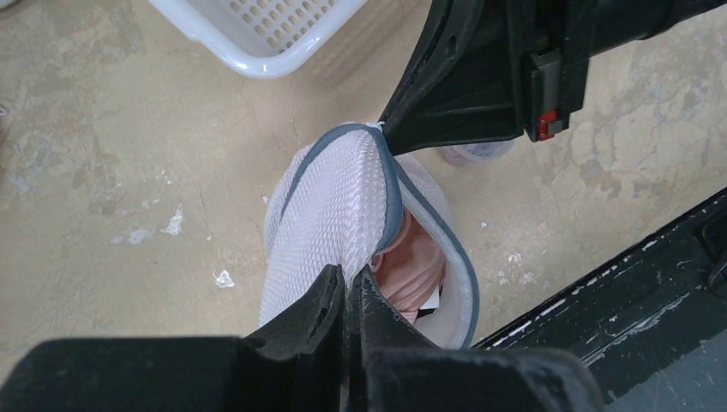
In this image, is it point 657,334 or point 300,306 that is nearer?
point 300,306

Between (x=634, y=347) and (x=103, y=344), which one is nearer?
(x=103, y=344)

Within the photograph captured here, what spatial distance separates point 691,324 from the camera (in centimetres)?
36.4

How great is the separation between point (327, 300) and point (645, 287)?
39.6 centimetres

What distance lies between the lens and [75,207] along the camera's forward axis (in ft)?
1.111

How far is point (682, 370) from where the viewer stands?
0.363 m

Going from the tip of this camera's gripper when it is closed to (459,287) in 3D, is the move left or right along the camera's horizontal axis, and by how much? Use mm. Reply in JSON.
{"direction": "right", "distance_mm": 55}

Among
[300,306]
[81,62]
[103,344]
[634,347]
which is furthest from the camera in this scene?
[634,347]

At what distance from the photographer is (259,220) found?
34.8cm

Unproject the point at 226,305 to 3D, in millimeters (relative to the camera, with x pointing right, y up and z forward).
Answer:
(-134, -90, 347)

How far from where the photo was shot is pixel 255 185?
348 millimetres

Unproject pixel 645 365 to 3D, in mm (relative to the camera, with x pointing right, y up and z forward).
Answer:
(274, -153, 361)

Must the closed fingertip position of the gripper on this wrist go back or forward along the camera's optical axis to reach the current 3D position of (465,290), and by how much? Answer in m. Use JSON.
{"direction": "forward", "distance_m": 0.042}

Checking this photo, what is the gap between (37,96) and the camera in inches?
13.25

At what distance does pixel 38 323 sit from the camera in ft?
1.105

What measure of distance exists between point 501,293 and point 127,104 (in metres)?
0.400

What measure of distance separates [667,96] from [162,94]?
1.630 feet

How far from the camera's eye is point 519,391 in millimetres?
31

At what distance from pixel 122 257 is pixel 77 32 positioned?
0.696 feet

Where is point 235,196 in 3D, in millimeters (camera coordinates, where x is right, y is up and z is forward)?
(-125, 12, 347)

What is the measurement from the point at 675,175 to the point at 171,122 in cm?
50.1

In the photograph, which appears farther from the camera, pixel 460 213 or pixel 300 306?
pixel 460 213

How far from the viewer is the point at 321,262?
0.151m

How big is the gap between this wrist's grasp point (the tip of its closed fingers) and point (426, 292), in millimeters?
75

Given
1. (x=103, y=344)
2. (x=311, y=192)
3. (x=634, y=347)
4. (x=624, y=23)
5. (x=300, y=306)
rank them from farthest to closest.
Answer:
(x=634, y=347) > (x=311, y=192) > (x=624, y=23) > (x=300, y=306) > (x=103, y=344)

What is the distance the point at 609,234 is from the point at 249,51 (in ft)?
1.222

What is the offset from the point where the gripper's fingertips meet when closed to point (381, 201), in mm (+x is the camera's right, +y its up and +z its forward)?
(13, 27, 1)
